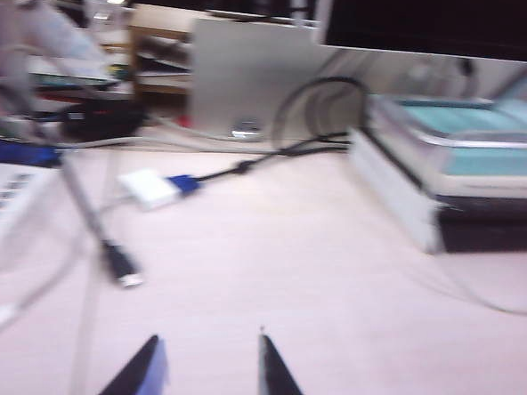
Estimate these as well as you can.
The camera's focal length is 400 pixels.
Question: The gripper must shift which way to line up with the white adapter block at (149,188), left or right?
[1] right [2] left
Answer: 2

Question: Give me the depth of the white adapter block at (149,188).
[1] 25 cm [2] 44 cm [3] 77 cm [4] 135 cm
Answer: 2

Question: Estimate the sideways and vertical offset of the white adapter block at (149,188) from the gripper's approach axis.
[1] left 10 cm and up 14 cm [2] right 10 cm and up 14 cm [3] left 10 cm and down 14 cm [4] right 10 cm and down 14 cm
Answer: 3

